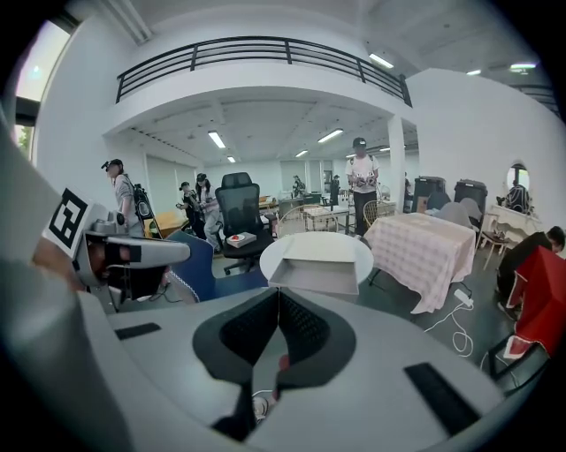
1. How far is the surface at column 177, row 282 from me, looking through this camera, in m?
0.368 m.
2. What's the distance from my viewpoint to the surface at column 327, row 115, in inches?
100.8 in.
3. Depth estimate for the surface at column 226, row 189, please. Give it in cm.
144.4 cm.
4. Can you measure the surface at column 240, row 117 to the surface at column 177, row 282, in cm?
334.3 cm.
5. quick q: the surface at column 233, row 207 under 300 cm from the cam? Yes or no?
Yes.
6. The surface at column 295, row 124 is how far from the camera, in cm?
306.9 cm.
